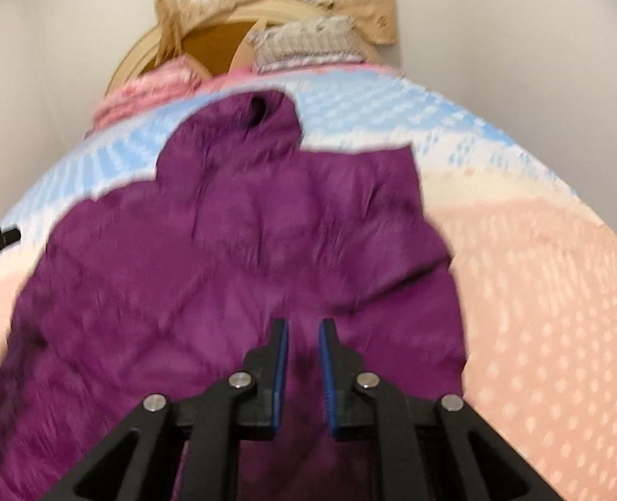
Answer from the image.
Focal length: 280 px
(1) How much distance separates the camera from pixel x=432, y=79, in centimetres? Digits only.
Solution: 147.7
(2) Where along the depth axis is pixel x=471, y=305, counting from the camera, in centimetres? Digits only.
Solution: 17.4
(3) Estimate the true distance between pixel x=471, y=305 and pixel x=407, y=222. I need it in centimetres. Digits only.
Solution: 8.0
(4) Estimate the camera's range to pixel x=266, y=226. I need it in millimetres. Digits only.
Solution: 243
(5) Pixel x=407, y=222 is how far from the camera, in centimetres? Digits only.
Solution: 20.5
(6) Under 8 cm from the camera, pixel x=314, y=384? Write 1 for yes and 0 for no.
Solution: 0
